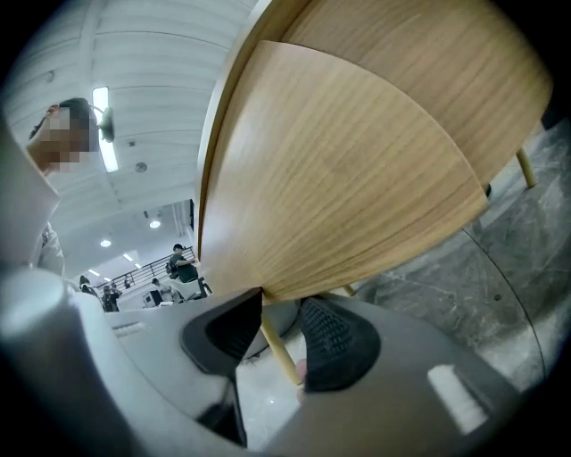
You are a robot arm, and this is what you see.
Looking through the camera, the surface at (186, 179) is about 2.55m away.
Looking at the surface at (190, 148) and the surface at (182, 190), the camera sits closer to the surface at (190, 148).
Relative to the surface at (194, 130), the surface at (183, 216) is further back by 3.79m.
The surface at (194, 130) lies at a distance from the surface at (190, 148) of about 0.36m.
